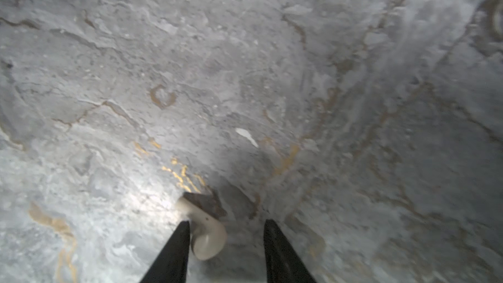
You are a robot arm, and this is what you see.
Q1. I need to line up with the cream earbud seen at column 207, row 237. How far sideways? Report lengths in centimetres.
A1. Left 1.2 centimeters.

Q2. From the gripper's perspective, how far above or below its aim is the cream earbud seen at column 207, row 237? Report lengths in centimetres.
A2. Down 0.6 centimeters.

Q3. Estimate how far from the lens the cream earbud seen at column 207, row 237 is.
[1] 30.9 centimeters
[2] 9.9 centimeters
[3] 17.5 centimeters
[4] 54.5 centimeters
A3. [2] 9.9 centimeters

